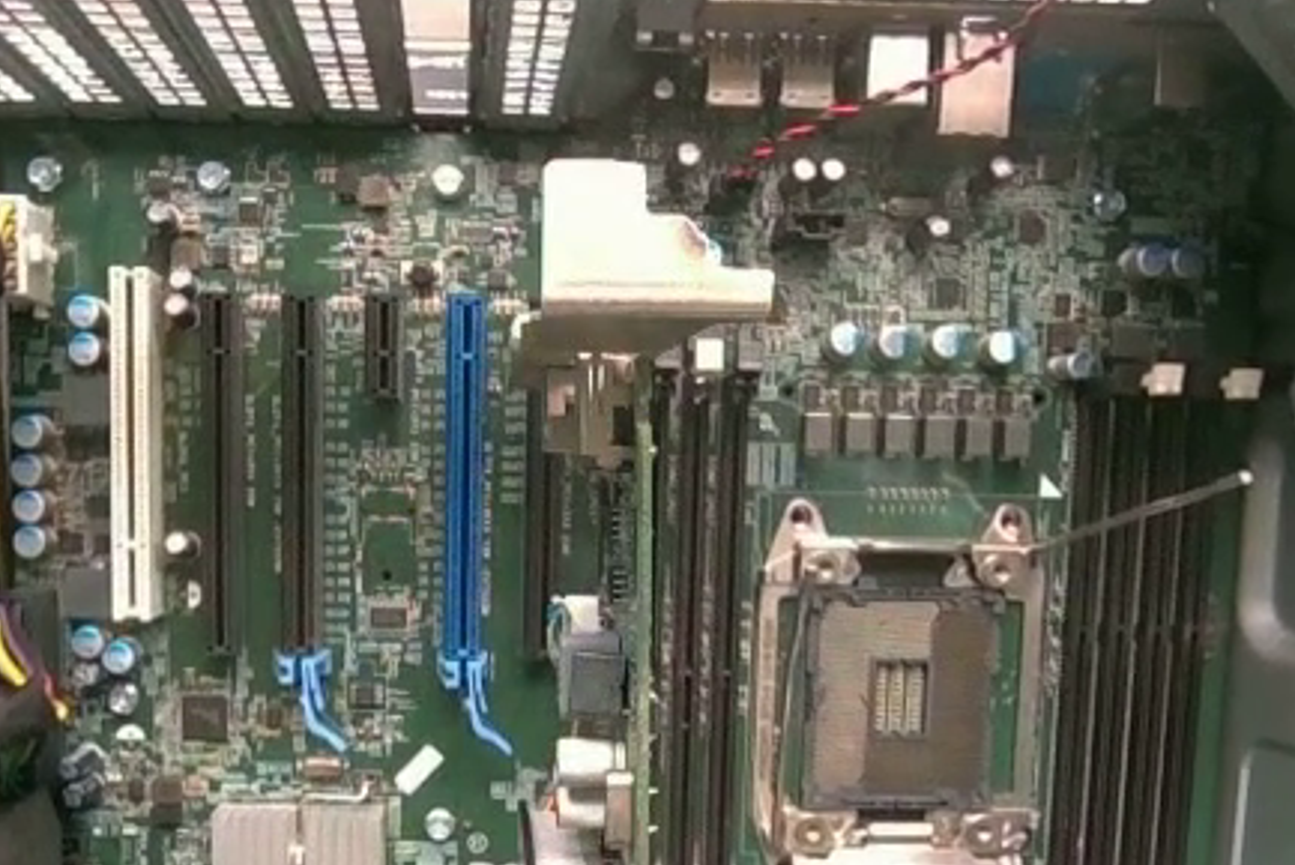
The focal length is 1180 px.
Determine the physical width of the empty square processor socket located at (889, 695). I need it in millimeters. Leave out the unit.
49

The empty square processor socket located at (889, 695) — depth? I need it in millimeters. Leave out the unit.
311

